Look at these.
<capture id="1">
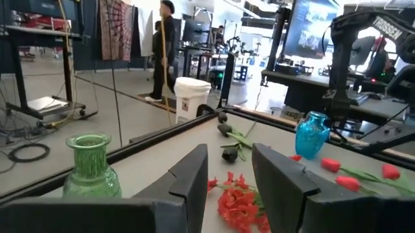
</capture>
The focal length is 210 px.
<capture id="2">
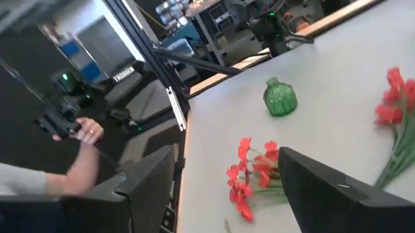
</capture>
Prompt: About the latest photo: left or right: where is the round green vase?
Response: Right

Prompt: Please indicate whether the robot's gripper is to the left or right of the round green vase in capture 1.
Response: Right

